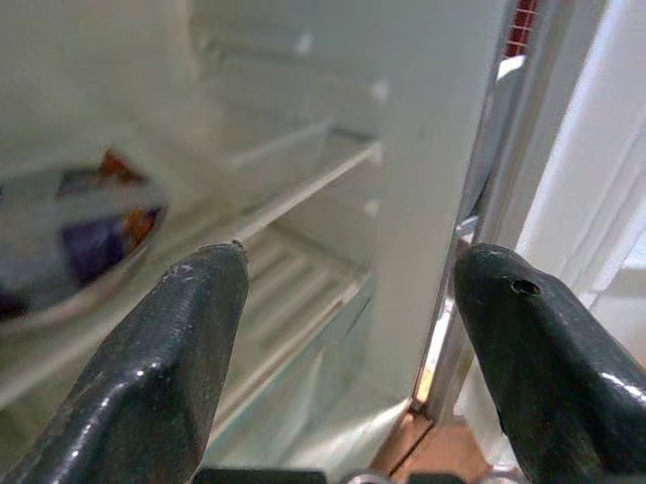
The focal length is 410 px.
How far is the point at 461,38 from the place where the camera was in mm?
296

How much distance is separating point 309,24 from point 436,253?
0.829 ft

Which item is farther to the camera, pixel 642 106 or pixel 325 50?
pixel 325 50

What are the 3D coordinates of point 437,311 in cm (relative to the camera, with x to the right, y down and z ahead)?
(13.4, 8.1, 48.0)

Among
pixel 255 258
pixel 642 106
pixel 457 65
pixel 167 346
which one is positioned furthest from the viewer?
pixel 255 258

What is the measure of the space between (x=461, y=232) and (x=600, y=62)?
18.0 centimetres

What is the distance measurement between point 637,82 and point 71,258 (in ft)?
1.118

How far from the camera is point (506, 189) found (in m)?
0.340

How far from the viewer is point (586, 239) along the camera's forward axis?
290mm

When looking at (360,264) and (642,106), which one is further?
(360,264)

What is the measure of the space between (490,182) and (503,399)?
0.994 ft

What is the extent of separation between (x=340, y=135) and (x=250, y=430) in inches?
12.28

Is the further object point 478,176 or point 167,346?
point 478,176

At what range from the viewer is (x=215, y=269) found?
0.264 ft

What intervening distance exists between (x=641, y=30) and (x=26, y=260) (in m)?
0.362

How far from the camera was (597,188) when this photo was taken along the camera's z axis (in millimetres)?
278

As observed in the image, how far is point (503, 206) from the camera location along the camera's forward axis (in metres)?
0.350

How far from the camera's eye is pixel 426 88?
0.332m

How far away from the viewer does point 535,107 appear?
0.953 feet

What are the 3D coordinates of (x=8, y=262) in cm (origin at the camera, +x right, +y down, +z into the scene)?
(-16.3, 1.0, 20.8)

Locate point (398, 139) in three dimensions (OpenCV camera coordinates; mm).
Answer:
(68, -95, 374)

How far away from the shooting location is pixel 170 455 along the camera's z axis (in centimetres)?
6.4

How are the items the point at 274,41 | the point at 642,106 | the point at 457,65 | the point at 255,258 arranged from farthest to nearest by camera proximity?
the point at 255,258
the point at 274,41
the point at 457,65
the point at 642,106
